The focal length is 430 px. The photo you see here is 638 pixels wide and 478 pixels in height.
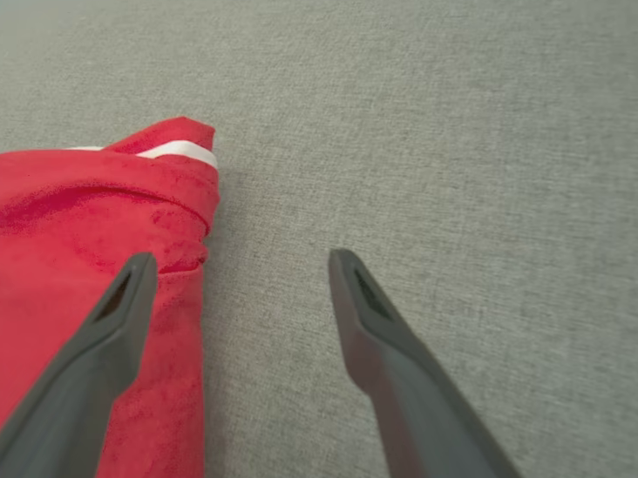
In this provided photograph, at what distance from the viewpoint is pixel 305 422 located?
155 millimetres

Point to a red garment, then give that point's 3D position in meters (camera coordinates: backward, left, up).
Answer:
(34,301), at (-0.140, 0.103, -0.024)

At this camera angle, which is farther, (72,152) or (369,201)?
(369,201)

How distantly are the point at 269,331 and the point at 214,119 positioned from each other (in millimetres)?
127

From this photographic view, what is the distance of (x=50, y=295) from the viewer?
14.0 cm

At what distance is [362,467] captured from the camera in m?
0.15

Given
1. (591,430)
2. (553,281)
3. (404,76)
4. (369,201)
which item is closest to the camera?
(591,430)

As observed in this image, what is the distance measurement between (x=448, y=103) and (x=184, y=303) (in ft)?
0.49

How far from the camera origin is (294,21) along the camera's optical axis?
272 mm

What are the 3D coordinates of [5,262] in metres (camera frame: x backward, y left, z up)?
(-0.148, 0.122, -0.010)

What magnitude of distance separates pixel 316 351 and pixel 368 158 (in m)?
0.09

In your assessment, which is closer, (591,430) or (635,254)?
(591,430)

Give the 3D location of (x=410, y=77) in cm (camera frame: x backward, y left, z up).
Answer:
(-22.5, -4.5, 8.0)

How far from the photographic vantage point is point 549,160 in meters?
0.19

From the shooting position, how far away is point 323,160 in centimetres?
20.6

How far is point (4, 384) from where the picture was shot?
5.21 inches

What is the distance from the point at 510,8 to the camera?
244 mm

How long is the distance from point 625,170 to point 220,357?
0.17 m
